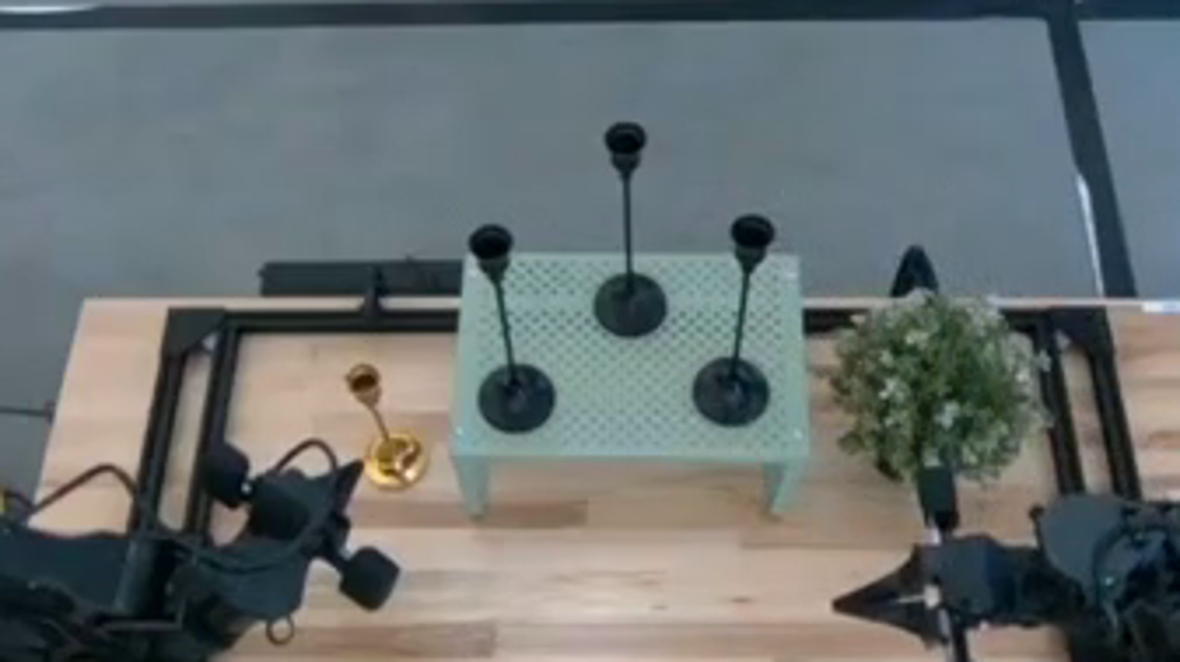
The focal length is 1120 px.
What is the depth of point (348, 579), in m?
0.914
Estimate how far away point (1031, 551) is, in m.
0.812
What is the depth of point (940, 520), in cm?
85.7
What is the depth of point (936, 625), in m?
0.823
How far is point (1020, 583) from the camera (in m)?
0.801
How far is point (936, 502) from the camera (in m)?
0.836
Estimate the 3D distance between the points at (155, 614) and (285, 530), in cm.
11.1
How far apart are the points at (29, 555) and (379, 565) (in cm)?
25.5
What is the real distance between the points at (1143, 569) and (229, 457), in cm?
70.0
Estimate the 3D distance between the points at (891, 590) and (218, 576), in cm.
49.6
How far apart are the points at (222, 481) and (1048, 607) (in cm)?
65.2
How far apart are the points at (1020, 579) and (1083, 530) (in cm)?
8.4
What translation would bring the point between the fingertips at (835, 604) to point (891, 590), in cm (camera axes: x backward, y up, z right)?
1.8, 1.3, 3.9
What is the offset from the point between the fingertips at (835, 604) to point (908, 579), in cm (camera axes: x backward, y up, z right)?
3.3, 2.2, 4.8
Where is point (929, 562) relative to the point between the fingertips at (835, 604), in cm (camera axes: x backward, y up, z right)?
3.4, 3.5, 6.4
